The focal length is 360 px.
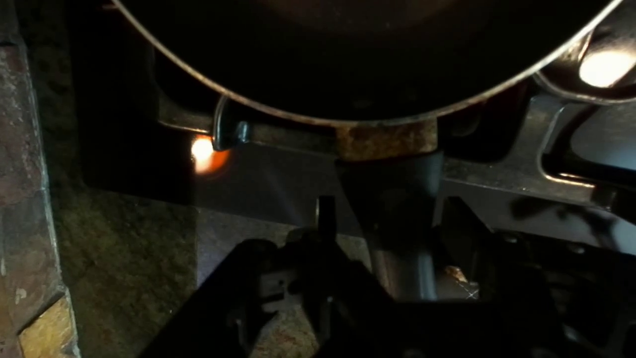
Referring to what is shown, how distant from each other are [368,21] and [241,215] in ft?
0.539

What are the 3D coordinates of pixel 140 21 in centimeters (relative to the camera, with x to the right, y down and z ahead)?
(-6.2, -5.5, 12.6)

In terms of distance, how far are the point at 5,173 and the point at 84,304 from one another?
0.140 m

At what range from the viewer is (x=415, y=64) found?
0.469 ft

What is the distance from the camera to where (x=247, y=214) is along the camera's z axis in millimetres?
263

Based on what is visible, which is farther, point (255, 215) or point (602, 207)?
point (255, 215)

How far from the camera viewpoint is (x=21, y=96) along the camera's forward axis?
0.235 metres

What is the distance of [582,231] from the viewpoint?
24.8cm

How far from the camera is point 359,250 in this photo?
269mm

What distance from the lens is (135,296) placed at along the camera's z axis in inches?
12.16

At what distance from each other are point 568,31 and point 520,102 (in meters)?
0.082

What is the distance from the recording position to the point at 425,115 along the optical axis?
5.06 inches

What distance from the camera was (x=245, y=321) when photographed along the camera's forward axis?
9.7 cm

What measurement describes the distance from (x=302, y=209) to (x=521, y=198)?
0.484 feet

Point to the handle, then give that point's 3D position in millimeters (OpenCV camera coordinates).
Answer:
(393, 188), at (28, 3, 141)

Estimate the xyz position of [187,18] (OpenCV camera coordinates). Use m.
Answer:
(-0.051, -0.063, 0.140)

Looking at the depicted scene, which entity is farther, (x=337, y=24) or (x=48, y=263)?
(x=48, y=263)

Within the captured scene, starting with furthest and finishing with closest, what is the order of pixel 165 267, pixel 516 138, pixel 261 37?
pixel 165 267 → pixel 516 138 → pixel 261 37
